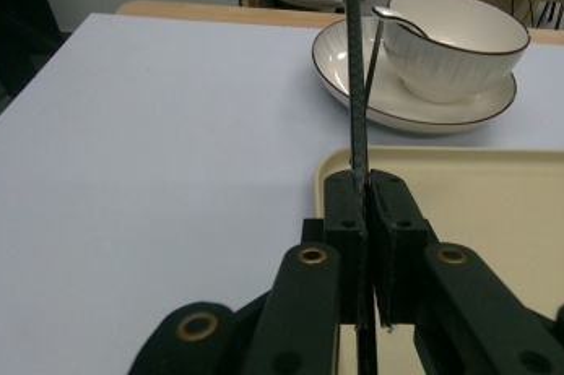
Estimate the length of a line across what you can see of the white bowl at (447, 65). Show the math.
True size ≈ 10.0 cm
Edges: (384, 36), (516, 62)
Size in pixels = √((516 − 384)² + (62 − 36)²) = 135 px
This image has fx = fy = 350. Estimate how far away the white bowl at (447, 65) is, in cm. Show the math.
Distance from the camera = focal length × true size ÷ size in pixels = 350 × 10.0 ÷ 135 = 25.9 cm
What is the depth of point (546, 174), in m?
0.27
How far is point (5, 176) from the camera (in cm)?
22.3
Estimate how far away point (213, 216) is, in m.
0.22
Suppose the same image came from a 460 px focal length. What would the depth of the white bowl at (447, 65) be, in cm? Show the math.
Distance from the camera = focal length × true size ÷ size in pixels = 460 × 10.0 ÷ 135 = 34.1 cm
